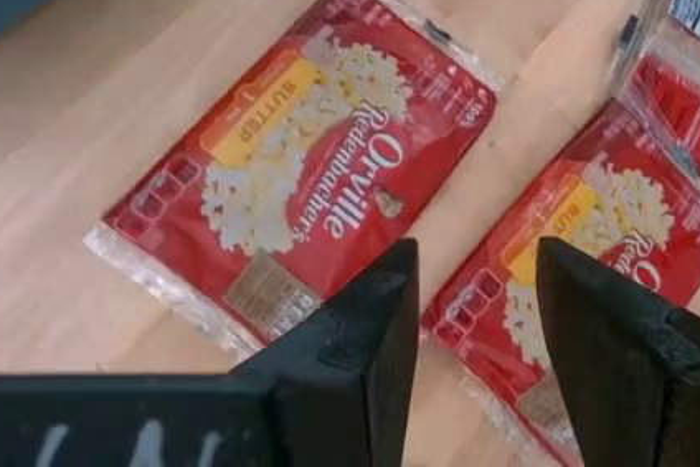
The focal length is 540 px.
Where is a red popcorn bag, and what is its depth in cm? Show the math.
Location: (299, 179)
Endpoints: (174, 303), (443, 34)
Apparent size = √((443 − 174)² + (303 − 34)²) = 380 px
Real size ≈ 17.5 cm
Distance from the camera = focal length × real size ÷ apparent size = 540 × 17.5 ÷ 380 = 24.9 cm
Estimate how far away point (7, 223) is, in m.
0.219
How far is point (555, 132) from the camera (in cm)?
28.9
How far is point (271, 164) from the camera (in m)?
0.237
